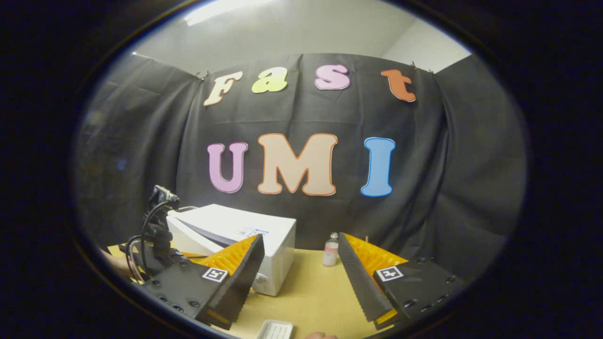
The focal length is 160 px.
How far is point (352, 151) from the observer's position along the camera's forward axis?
25.25 inches

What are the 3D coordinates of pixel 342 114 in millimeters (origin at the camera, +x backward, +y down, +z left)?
(-645, -315, -188)

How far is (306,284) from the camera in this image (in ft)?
1.34

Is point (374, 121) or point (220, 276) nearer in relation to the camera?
point (220, 276)

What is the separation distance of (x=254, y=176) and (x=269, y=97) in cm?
49.5

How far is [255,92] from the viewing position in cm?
73.0

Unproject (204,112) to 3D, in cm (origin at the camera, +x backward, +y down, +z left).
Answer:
(-80.9, -48.3, 69.2)

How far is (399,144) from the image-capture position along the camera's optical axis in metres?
0.60

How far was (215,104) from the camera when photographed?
0.79 m

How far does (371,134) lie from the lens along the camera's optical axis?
62.3 centimetres

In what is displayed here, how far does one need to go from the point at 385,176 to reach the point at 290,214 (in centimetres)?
49.2

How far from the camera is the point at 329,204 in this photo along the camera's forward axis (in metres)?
0.66

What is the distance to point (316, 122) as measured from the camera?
66.8 cm

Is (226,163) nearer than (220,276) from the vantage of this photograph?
No

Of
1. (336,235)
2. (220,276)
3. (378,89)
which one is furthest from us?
(378,89)

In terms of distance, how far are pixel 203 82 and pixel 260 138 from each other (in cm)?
93.9

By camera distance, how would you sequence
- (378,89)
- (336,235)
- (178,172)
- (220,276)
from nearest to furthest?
(220,276)
(336,235)
(378,89)
(178,172)

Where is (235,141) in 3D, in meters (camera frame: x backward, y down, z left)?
(-0.736, -0.191, 0.359)

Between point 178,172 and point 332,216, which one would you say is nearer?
point 332,216

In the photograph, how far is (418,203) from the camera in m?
0.59

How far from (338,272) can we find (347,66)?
1.20 m

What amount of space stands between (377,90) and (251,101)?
70.0cm

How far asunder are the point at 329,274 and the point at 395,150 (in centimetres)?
68.8
